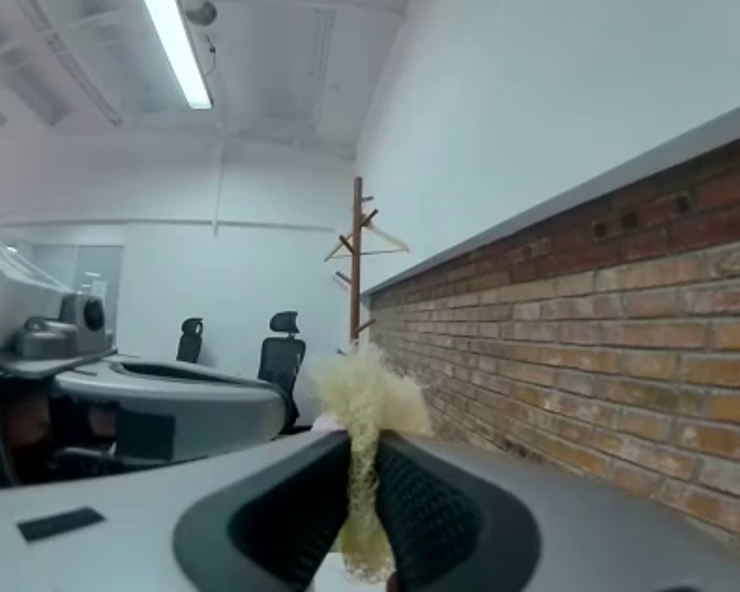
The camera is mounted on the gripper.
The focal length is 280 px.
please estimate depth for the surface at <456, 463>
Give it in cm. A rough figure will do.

7cm

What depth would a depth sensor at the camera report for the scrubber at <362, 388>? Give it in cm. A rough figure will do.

11cm

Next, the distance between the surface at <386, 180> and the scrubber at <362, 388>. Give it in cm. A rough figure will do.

179cm

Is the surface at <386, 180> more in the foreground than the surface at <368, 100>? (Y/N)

Y

